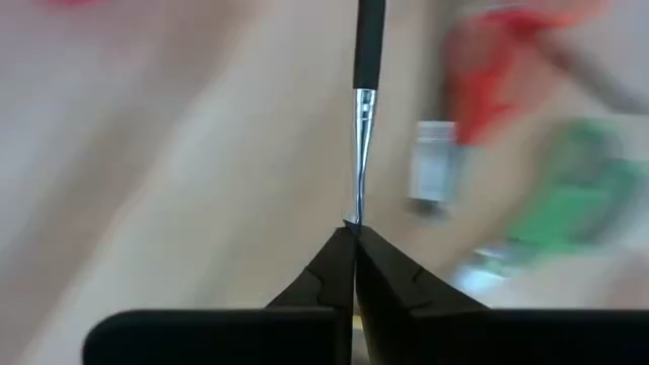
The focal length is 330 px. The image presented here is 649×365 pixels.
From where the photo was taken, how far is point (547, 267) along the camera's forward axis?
19.3 centimetres

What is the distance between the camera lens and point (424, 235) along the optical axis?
17.3 cm

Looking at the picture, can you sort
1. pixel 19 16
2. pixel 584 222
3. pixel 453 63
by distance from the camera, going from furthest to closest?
pixel 584 222 > pixel 453 63 > pixel 19 16

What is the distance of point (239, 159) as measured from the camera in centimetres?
14.8

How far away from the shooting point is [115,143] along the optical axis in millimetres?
136

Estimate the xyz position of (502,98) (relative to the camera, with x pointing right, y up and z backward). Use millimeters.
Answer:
(95, 47, -176)

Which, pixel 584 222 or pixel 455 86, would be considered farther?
pixel 584 222

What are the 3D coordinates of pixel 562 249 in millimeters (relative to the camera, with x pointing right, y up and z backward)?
(136, -37, -188)

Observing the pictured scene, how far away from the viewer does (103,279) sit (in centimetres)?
14.0

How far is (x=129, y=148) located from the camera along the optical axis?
0.452ft

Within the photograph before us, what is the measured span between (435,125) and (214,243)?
12.2 cm

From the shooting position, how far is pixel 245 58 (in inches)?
5.72

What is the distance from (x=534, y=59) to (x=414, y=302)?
0.179 meters

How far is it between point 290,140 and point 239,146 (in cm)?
2.3

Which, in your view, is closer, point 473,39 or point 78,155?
point 78,155

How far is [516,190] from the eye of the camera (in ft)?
0.606

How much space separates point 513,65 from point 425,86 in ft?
0.179
